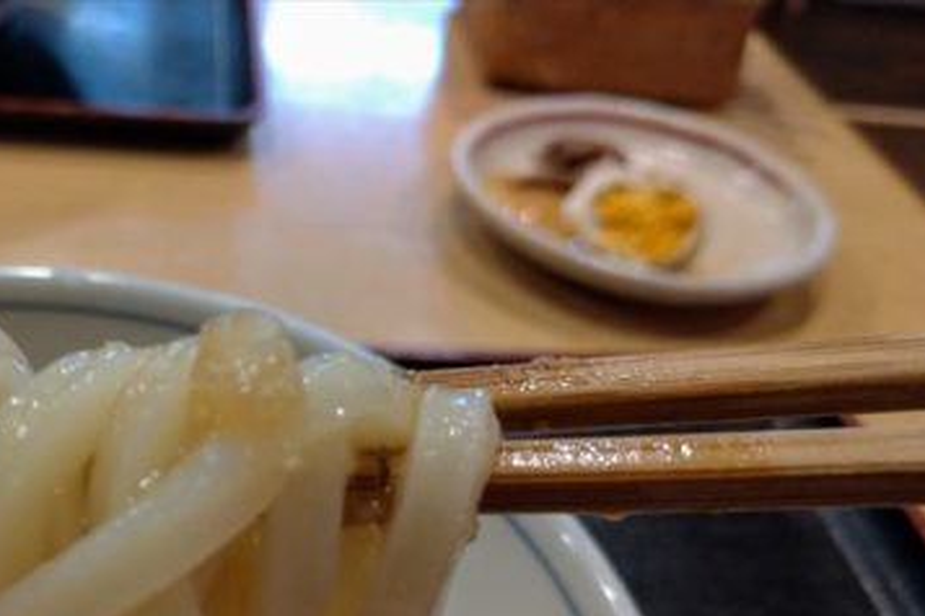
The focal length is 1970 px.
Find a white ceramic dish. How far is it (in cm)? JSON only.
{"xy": [690, 154], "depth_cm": 66.7}
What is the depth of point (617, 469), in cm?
36.9
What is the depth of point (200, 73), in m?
0.668
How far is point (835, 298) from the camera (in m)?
0.610
